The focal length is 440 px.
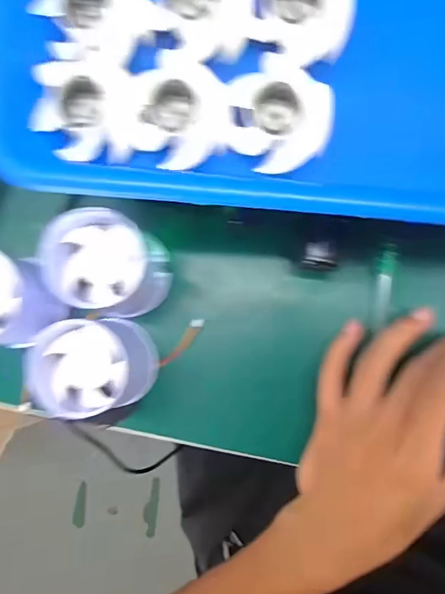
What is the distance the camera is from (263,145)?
200mm

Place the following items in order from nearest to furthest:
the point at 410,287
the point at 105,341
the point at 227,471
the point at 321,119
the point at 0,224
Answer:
1. the point at 321,119
2. the point at 105,341
3. the point at 410,287
4. the point at 0,224
5. the point at 227,471

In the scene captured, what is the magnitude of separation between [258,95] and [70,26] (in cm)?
8.8

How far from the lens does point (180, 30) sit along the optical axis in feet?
0.695

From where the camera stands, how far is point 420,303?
266 mm

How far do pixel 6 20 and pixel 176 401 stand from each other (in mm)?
225

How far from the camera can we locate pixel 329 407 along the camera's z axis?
0.814ft

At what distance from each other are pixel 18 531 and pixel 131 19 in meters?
2.038

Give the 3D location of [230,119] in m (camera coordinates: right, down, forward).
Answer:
(0.005, -0.076, 0.204)

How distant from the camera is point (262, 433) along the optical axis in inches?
12.38

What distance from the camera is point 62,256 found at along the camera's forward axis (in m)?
0.248

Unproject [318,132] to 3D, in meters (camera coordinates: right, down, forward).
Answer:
(0.044, -0.072, 0.204)

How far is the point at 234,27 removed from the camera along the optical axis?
0.689ft

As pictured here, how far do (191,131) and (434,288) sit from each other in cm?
17.1

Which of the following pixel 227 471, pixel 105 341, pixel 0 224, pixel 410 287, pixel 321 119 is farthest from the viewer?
pixel 227 471

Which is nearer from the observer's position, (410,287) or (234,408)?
(410,287)

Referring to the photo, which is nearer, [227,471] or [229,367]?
[229,367]

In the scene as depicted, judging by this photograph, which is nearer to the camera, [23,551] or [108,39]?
[108,39]

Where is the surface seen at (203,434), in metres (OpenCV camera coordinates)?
(-0.014, 0.103, 0.314)

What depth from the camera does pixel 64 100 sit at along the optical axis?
21.1 cm

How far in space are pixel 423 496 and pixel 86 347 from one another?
202 mm

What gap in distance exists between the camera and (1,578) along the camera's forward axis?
167.3 centimetres

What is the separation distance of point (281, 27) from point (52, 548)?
2.151m
